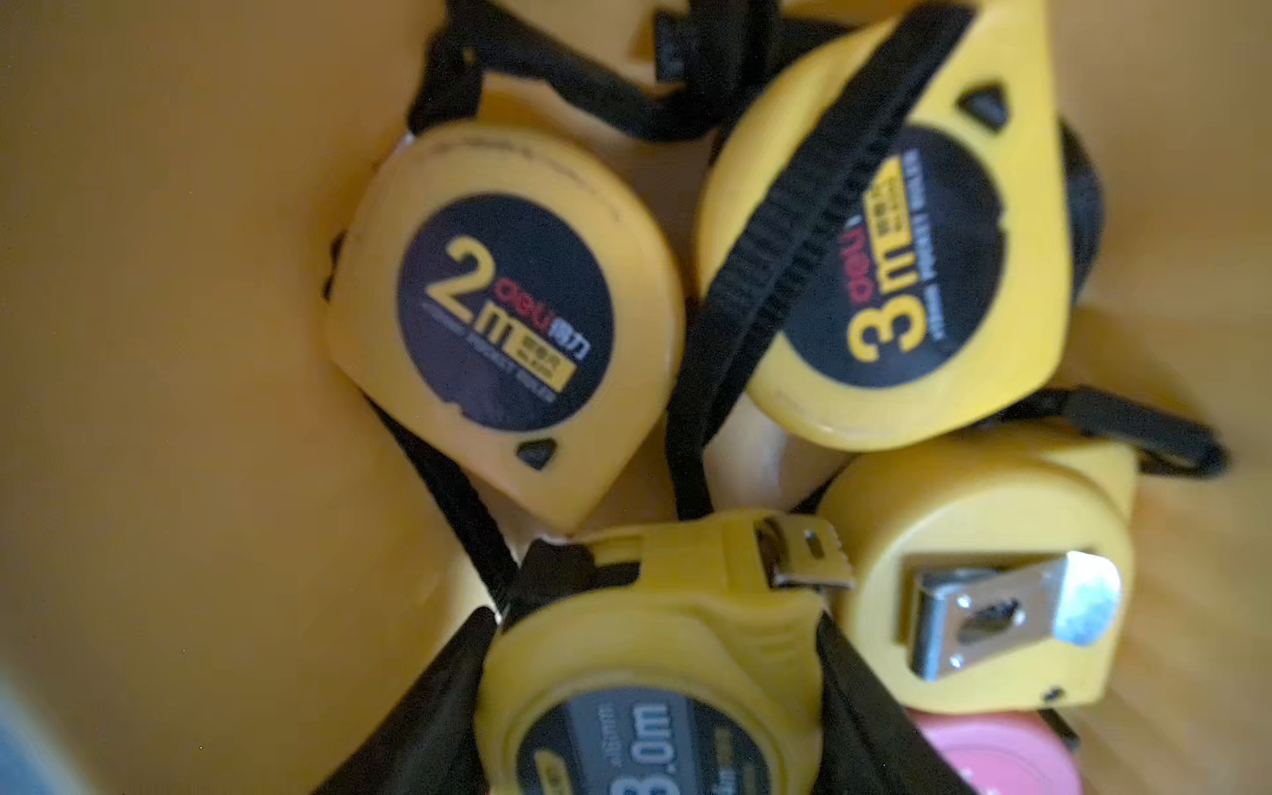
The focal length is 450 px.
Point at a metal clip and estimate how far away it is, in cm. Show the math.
Position in the image: (987, 611)
Endpoints: (914, 628), (1120, 600)
Span in pixels = sqrt((1120 - 914)**2 + (628 - 600)**2) = 208 px
Physical span ~ 3.9 cm
Distance from the camera = focal length * physical span / span in pixels = 450 * 3.9 / 208 = 8.4 cm
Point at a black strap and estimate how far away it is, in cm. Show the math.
Position in the image: (775, 258)
Endpoints: (747, 222), (825, 263)
Span in pixels = sqrt((825 - 747)**2 + (263 - 222)**2) = 88 px
Physical span ~ 1.3 cm
Distance from the camera = focal length * physical span / span in pixels = 450 * 1.3 / 88 = 6.6 cm
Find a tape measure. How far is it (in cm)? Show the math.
Position in the image: (505, 318)
Endpoints: (363, 201), (664, 403)
Span in pixels = sqrt((664 - 363)**2 + (403 - 201)**2) = 362 px
Physical span ~ 5.7 cm
Distance from the camera = focal length * physical span / span in pixels = 450 * 5.7 / 362 = 7.1 cm
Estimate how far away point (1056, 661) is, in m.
0.09
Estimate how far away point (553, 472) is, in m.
0.08
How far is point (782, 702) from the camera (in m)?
0.07
